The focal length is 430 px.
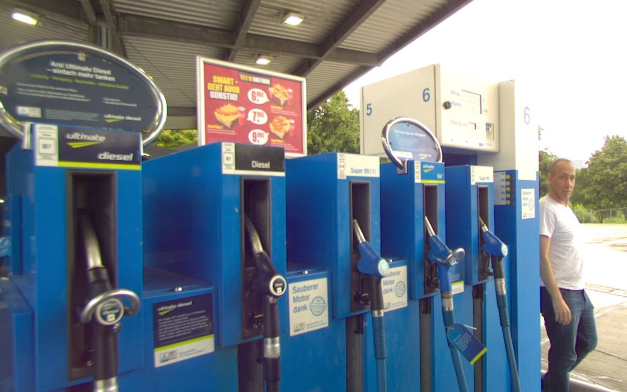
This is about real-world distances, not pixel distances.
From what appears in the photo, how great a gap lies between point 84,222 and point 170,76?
2.04 ft

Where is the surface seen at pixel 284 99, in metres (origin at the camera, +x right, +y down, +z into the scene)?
(-0.10, -0.34, 1.57)

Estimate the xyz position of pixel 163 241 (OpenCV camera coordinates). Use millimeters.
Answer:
(-792, 233, 2326)

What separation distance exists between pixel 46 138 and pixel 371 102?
5.19 ft

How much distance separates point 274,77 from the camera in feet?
5.38

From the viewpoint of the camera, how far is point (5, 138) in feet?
6.73

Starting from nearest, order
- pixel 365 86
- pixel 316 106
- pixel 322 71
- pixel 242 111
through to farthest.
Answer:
pixel 242 111
pixel 322 71
pixel 316 106
pixel 365 86

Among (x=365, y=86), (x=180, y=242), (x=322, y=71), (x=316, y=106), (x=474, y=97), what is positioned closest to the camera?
(x=322, y=71)

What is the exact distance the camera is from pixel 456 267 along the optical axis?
33.4ft

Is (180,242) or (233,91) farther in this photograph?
(180,242)

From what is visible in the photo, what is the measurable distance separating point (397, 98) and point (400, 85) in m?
0.06

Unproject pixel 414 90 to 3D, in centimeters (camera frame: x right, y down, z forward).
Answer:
(47, -47, 195)

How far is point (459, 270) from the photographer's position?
9.79 metres

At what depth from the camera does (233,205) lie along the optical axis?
1.83 meters

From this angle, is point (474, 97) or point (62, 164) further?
point (474, 97)

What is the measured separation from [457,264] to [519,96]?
907cm

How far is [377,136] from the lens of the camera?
157cm

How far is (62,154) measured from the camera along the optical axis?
1.68 meters

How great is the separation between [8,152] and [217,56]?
49.3 inches

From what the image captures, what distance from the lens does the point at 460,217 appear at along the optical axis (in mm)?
28732

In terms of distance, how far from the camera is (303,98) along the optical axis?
1562 mm

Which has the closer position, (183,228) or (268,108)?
(268,108)

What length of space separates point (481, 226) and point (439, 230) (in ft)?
79.2
